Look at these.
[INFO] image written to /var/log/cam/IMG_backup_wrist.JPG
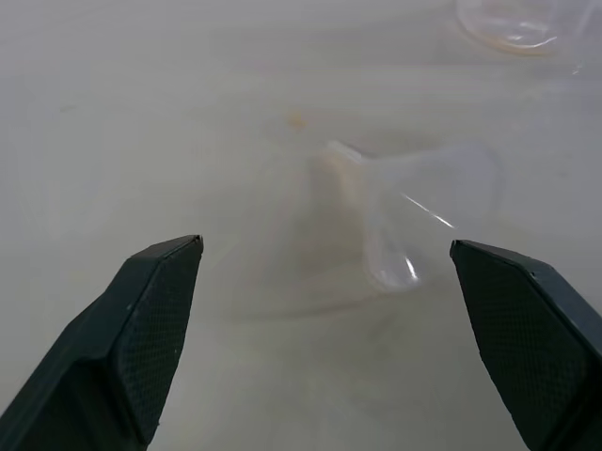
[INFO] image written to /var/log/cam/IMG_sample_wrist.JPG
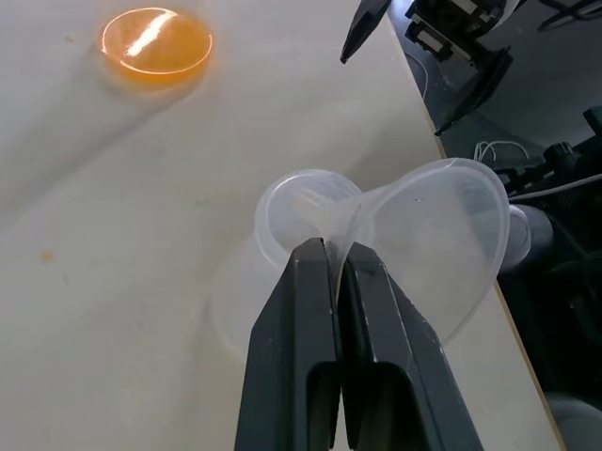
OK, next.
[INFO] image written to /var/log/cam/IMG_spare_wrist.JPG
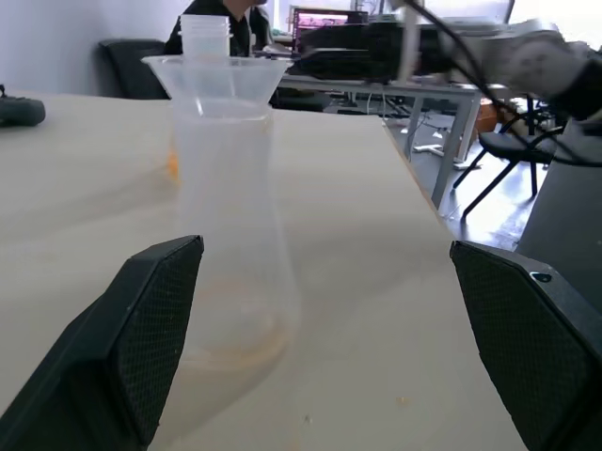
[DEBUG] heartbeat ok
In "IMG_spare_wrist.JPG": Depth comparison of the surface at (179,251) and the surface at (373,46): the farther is the surface at (373,46).
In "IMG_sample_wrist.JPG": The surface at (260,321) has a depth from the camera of three inches.
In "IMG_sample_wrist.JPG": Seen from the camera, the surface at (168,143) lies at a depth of eleven inches.
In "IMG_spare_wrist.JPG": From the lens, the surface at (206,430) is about six inches away.
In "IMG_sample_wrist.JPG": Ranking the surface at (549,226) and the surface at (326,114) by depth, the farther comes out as the surface at (549,226).
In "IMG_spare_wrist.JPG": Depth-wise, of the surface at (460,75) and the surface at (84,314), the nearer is the surface at (84,314).
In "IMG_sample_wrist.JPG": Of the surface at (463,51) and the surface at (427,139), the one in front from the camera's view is the surface at (463,51).
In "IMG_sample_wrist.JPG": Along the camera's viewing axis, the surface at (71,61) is twelve inches out.
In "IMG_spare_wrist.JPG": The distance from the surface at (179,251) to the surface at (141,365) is one inch.
